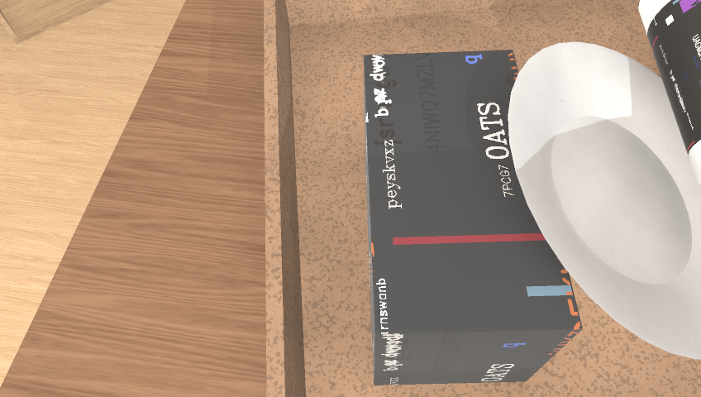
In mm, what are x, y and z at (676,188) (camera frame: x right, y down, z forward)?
(152, -4, 248)

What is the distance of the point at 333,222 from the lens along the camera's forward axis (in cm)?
28.7

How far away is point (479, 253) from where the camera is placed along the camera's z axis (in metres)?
0.190

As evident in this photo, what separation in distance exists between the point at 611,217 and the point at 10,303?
1206 mm

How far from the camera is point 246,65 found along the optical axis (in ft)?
1.169

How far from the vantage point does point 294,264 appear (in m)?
0.245

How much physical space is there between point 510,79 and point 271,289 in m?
0.136

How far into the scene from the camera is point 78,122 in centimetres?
134.2

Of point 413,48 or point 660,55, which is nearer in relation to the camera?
point 660,55

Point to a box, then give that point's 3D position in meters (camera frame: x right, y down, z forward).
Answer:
(454,227), at (0.038, 0.011, 0.196)

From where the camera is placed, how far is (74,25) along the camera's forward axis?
153.6 centimetres

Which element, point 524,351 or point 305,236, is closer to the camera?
point 524,351

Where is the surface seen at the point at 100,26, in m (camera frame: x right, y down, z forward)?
(-0.718, -0.495, 1.531)

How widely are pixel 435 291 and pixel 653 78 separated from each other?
165mm

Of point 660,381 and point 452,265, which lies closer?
point 452,265

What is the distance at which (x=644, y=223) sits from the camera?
22.8 centimetres

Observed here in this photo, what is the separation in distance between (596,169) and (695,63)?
2.25 inches

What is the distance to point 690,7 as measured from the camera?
0.222 metres
